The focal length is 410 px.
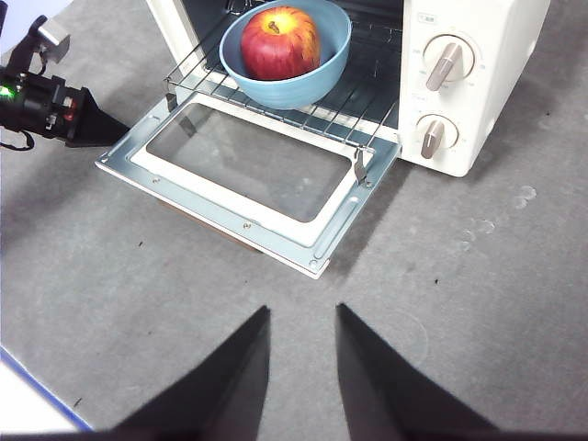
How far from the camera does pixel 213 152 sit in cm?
49.9

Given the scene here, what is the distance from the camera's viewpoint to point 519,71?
41.6 cm

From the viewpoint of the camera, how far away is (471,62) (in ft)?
0.949

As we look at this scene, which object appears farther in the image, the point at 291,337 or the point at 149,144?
the point at 149,144

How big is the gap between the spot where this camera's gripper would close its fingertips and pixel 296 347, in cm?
24.8

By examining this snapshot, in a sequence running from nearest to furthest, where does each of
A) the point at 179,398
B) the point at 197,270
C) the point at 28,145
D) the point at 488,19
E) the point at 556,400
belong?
the point at 179,398 → the point at 488,19 → the point at 556,400 → the point at 197,270 → the point at 28,145

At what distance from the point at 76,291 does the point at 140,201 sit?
0.116m

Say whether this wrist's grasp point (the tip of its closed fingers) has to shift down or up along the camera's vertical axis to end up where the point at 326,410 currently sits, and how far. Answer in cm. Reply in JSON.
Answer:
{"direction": "down", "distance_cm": 12.0}

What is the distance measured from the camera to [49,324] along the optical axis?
40.4cm

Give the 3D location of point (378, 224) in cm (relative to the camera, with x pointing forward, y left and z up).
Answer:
(41.1, -7.7, -0.5)

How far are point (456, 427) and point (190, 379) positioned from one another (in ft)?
0.159

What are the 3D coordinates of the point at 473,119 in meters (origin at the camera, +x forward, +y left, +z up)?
(0.330, -0.137, 0.079)

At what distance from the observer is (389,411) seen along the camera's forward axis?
7.1 cm

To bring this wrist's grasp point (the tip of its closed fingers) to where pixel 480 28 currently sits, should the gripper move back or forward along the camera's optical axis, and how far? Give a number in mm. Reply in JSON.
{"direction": "forward", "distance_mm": 144}

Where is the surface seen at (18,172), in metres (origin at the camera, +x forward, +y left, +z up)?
(0.530, 0.360, 0.060)

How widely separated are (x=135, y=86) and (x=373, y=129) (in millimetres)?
367

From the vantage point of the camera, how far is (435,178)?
42.9 centimetres

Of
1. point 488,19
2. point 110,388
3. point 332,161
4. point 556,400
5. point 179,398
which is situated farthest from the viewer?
point 332,161

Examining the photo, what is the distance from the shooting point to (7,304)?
42.4 cm

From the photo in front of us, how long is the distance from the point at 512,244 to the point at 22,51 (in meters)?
0.509

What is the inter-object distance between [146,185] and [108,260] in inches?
3.54

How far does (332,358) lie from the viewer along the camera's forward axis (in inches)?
13.66

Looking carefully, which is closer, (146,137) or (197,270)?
(197,270)

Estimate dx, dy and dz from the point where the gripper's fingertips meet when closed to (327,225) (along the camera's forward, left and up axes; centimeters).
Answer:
(25.1, -2.3, 2.4)

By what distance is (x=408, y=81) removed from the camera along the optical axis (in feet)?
1.101

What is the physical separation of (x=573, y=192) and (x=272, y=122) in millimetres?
311
